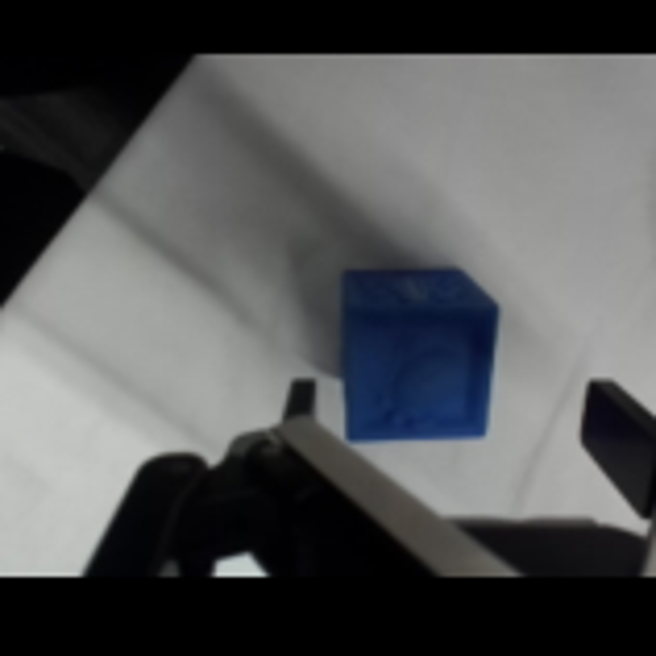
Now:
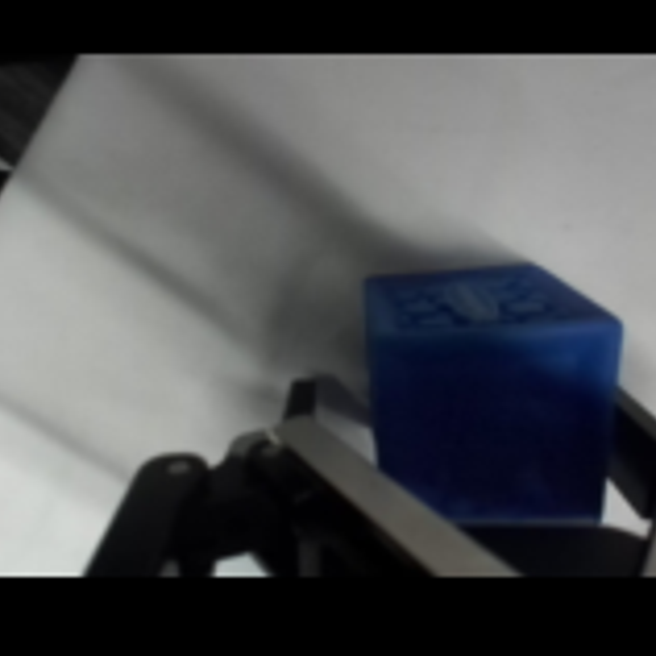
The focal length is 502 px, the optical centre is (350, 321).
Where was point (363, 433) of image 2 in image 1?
[335, 385]
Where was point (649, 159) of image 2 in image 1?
[532, 205]
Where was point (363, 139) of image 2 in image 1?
[345, 177]
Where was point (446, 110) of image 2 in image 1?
[401, 163]
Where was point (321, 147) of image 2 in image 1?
[317, 181]
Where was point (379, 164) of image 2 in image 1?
[356, 195]
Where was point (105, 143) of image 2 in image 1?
[169, 167]
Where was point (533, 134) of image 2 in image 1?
[458, 183]
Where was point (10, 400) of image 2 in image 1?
[77, 344]
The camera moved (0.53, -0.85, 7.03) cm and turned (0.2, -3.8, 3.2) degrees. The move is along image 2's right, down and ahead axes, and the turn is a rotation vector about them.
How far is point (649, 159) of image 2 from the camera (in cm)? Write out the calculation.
In image 1: (532, 205)
Lens distortion: small
Corrected for the turn = (532, 205) rotated by (-0.2, 3.8, -3.2) degrees = (563, 193)
Shift in x = 563 − 649 = -86 px
Pixels from centre = 563 − 350 = 213 px
Depth = (focal length × move right − pixels from centre × move ahead) ÷ shift = (502 × 0.53 − 213 × 7.03) ÷ (-86) = (266.06 − 1497.39) ÷ (-86) = -1231.33 ÷ (-86) = 14.3 cm
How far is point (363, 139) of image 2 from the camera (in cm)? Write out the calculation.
In image 1: (345, 177)
Lens distortion: small
Corrected for the turn = (345, 177) rotated by (-0.2, 3.8, -3.2) degrees = (370, 178)
Shift in y = 178 − 139 = 39 px
Pixels from centre = 178 − 321 = -143 px
Depth = (focal length × move down − pixels from centre × move ahead) ÷ shift = (502 × (-0.85) − (-143) × 7.03) ÷ 39 = (-426.7 − (-1005.29)) ÷ 39 = 578.59 ÷ 39 = 14.8 cm
